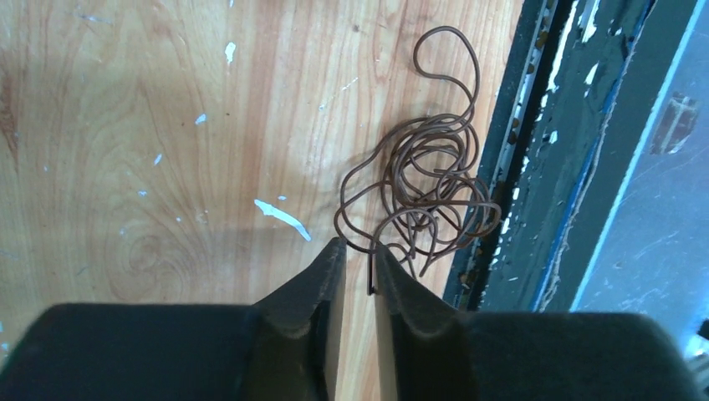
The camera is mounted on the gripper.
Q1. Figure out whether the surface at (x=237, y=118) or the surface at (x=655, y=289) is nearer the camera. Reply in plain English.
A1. The surface at (x=237, y=118), by the look of it.

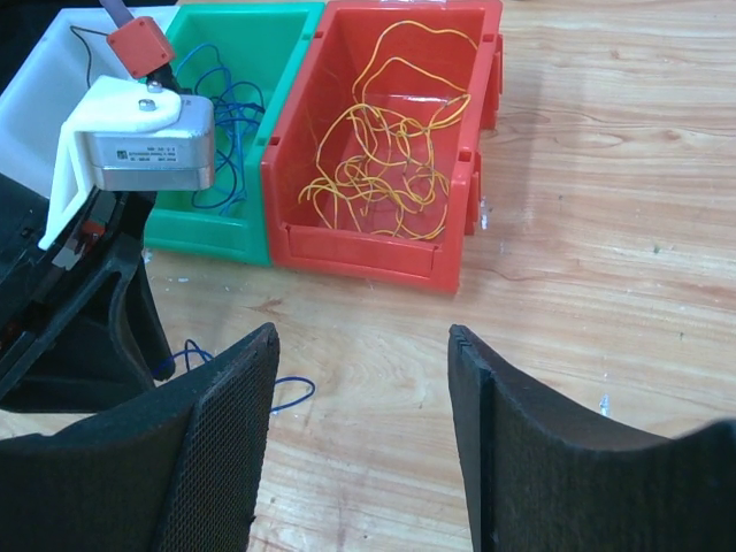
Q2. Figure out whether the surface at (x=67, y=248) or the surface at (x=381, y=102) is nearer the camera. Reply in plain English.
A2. The surface at (x=67, y=248), by the look of it.

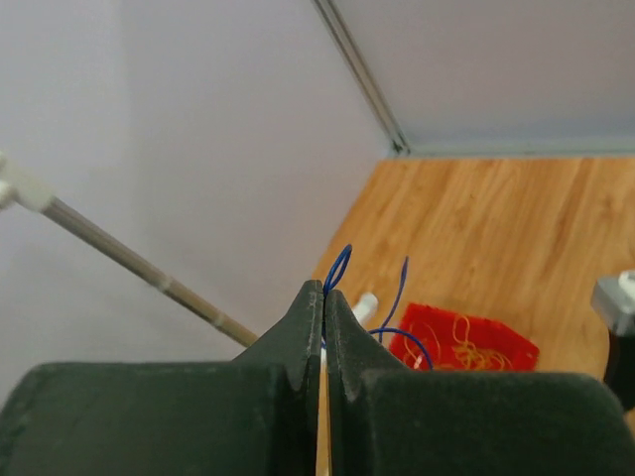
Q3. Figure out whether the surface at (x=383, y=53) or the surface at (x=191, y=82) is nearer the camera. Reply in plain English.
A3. The surface at (x=191, y=82), by the look of it.

